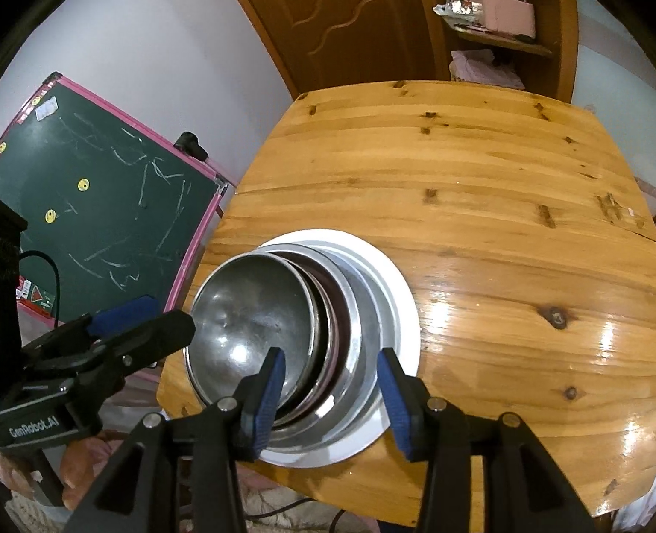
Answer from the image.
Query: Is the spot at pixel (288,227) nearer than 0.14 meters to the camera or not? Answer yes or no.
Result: no
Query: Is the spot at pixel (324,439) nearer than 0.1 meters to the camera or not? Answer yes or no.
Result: no
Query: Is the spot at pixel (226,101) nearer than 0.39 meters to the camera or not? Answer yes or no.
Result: no
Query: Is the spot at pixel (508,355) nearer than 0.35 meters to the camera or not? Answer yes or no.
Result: yes
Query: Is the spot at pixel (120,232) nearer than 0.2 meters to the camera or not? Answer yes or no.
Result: no
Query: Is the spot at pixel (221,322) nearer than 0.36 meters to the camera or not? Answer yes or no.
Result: yes
